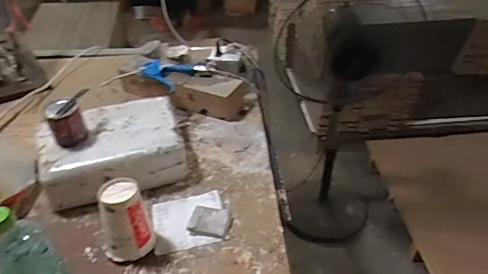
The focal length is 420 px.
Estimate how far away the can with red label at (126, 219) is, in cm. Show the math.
Edges: (120, 177), (132, 260)
Actual size ~ 14.2 cm
Size in pixels = sqrt((132 - 120)**2 + (260 - 177)**2) = 84 px
Distance = focal length * actual size / size in pixels = 420 * 14.2 / 84 = 71.0 cm
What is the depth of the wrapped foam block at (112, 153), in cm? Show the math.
Edges: (38, 177), (184, 140)
Actual size ~ 31.1 cm
Size in pixels = sqrt((184 - 38)**2 + (177 - 140)**2) = 151 px
Distance = focal length * actual size / size in pixels = 420 * 31.1 / 151 = 86.5 cm
